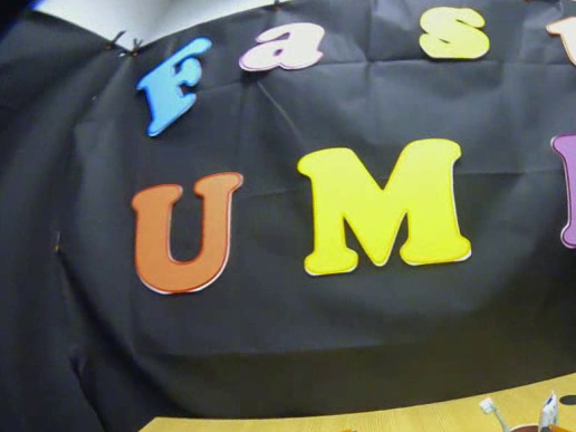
How far is the spot at pixel (464, 242) from where the picture was taken? The depth is 0.47 metres.
what is distance of the spot at pixel (433, 191) to the camera That's 0.49 metres.
Give me the range from the camera to the spot at pixel (243, 241). About 0.54 metres from the camera.
Estimate the distance from the camera to the spot at pixel (288, 228). Roughly 0.53 metres.
